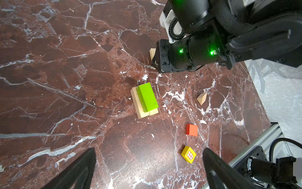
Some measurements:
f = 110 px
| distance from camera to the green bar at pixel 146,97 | 0.246 meters. |
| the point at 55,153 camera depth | 0.212 meters. |
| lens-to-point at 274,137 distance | 0.483 meters. |
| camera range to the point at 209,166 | 0.084 meters. |
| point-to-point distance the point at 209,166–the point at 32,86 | 0.334 meters. |
